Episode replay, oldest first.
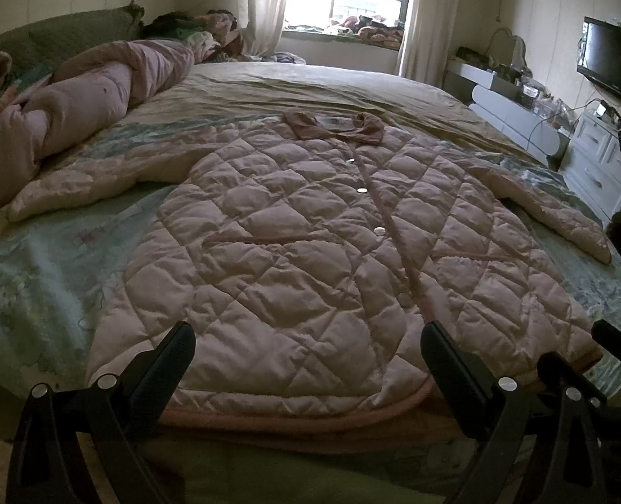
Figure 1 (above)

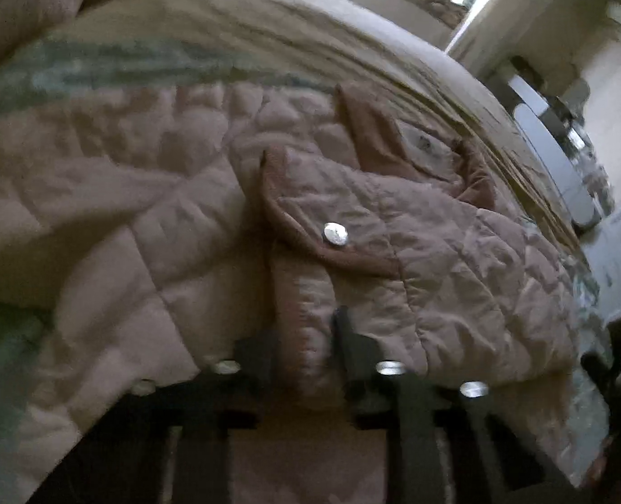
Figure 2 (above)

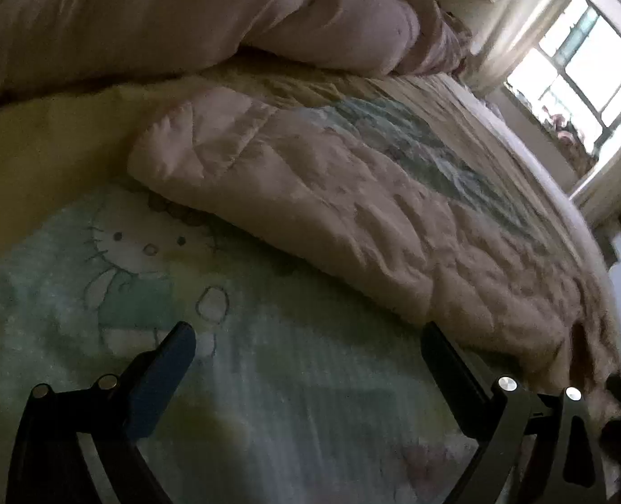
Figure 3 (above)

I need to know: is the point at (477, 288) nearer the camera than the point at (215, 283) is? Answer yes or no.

No

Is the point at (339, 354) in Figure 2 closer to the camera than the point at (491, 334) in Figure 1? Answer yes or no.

Yes

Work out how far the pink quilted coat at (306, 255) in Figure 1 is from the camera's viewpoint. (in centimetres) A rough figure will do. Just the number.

26

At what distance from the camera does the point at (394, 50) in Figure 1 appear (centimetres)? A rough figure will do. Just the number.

214

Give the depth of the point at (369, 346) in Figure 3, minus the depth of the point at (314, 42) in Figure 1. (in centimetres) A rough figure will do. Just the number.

-199

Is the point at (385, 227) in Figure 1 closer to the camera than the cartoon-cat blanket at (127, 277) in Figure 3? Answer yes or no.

No

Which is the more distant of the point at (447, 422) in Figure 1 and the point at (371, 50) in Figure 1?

point at (371, 50) in Figure 1

